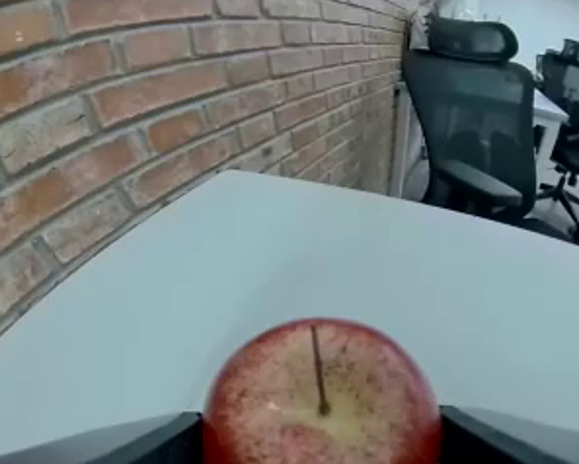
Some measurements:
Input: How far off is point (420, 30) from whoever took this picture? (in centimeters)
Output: Point (420, 30) sits about 121.6 centimeters away.
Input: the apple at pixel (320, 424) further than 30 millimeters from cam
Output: Yes
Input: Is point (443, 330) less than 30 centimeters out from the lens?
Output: Yes
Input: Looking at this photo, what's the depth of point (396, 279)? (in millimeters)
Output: The camera is 248 millimeters from point (396, 279).
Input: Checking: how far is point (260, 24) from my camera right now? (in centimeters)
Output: Depth: 50.9 centimeters.
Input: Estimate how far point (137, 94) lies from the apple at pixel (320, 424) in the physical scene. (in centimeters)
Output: approx 42.6 centimeters
